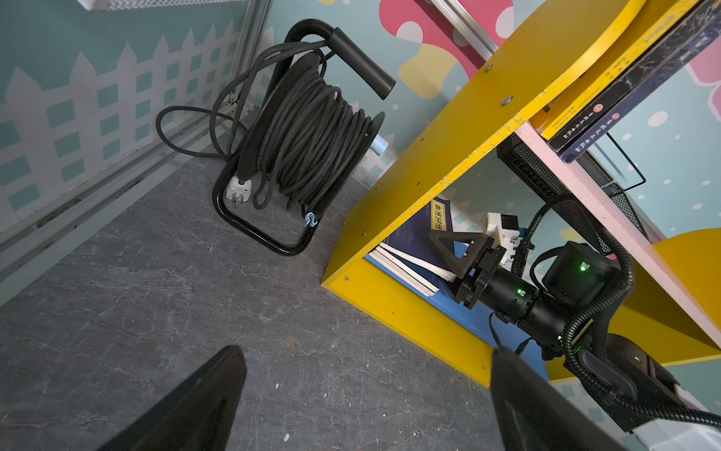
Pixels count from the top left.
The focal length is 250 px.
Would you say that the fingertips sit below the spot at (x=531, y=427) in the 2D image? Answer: no
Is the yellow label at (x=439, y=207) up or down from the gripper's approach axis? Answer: down
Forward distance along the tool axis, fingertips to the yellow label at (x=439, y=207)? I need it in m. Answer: around 0.375 m
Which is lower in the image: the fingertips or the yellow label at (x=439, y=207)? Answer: the fingertips
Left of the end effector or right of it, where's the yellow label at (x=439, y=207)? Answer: right
